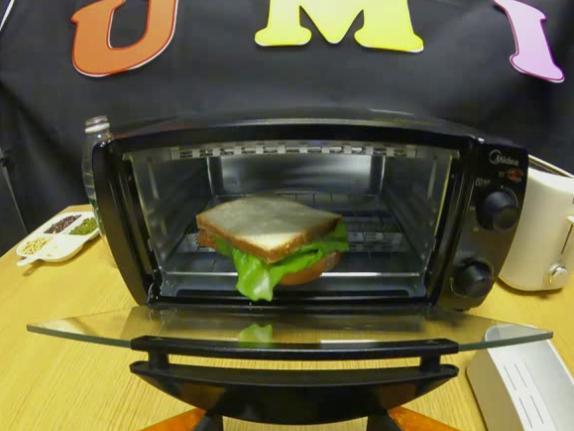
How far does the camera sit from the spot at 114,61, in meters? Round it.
~0.55 meters
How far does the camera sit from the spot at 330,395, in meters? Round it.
~0.09 meters
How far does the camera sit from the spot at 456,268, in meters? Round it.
~0.22 meters
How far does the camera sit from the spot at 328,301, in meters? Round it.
~0.24 meters
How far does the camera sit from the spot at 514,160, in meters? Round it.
~0.18 meters
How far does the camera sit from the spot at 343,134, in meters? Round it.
~0.19 meters
